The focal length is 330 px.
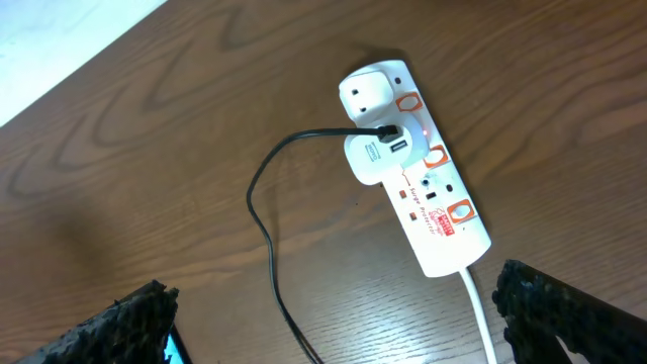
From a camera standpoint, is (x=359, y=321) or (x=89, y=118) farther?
(x=89, y=118)

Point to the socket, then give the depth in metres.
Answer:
(426, 182), 0.296 metres

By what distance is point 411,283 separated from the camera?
328mm

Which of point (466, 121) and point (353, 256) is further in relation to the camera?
point (353, 256)

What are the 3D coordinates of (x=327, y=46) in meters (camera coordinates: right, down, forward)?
(0.007, -0.144, 0.349)

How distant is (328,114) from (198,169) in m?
0.178

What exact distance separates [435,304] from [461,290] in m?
0.029

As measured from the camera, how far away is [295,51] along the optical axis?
0.361 meters

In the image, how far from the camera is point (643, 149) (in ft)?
0.874

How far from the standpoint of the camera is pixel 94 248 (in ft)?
1.540

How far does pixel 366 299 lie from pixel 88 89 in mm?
470

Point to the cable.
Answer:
[262,225]

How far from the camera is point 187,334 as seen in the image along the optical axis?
16.59 inches

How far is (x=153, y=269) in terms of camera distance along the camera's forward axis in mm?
436

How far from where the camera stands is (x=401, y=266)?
331 mm

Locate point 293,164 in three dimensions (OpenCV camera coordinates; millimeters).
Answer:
(-30, -18, 366)

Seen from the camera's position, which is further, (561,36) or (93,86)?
(93,86)

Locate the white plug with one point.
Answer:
(371, 158)

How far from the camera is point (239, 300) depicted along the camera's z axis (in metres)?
0.394

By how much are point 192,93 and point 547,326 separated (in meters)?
0.419
